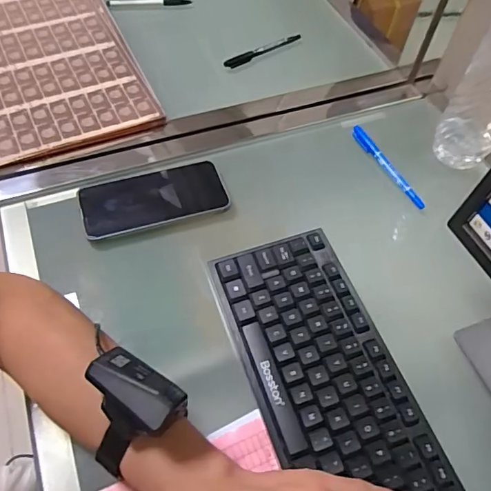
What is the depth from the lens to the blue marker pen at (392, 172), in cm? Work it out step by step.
Edge pixels: (352, 127), (423, 209)
Actual span across the line of sight ~ 13.2 cm
Span in the image = sqrt((423 - 352)**2 + (209 - 127)**2) = 108 px
Focal length ~ 460 px
Distance = focal length * actual span / span in the image = 460 * 13.2 / 108 = 56.2 cm
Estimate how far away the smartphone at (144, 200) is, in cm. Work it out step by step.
Edge pixels: (81, 215), (223, 183)
Actual span across the line of sight ~ 16.3 cm
Span in the image = sqrt((223 - 81)**2 + (215 - 183)**2) = 146 px
Distance = focal length * actual span / span in the image = 460 * 16.3 / 146 = 51.4 cm
